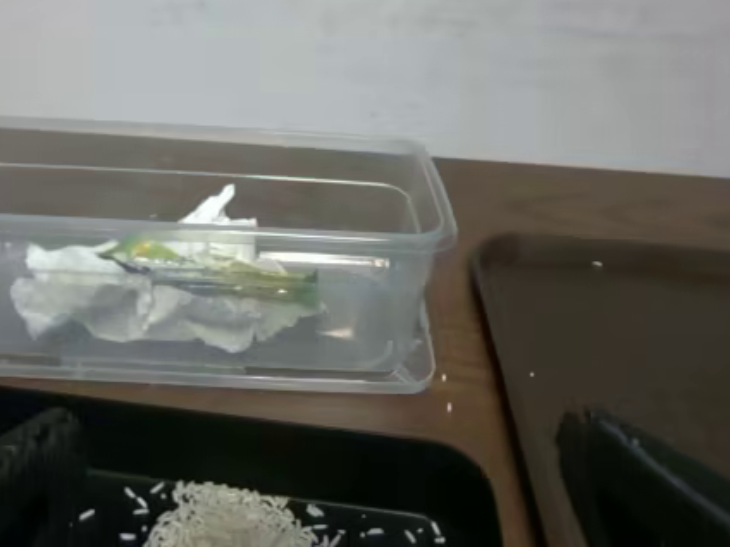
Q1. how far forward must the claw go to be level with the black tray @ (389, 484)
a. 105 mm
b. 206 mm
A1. a

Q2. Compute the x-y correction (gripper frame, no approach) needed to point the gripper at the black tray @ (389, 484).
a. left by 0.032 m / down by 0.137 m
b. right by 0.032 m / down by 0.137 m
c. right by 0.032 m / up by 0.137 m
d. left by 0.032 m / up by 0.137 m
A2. b

